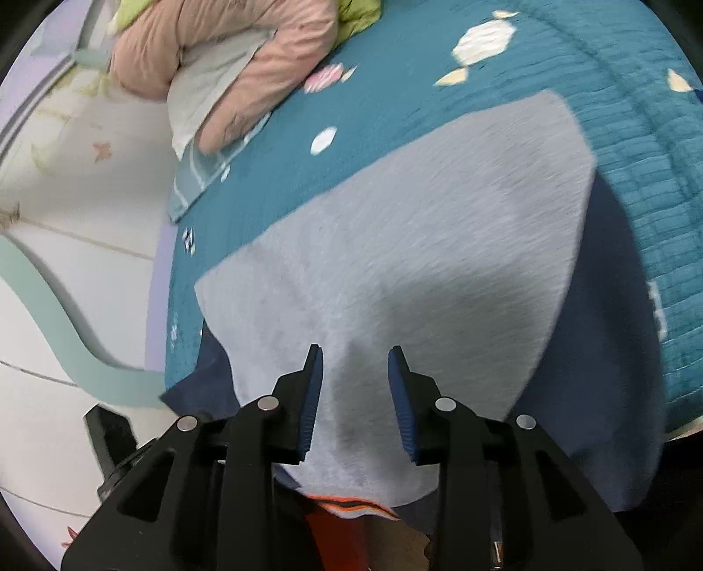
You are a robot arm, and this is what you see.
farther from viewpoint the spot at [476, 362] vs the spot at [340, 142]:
The spot at [340, 142]
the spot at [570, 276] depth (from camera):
105 millimetres
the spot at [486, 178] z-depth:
142 millimetres
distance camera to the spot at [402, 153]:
195 millimetres
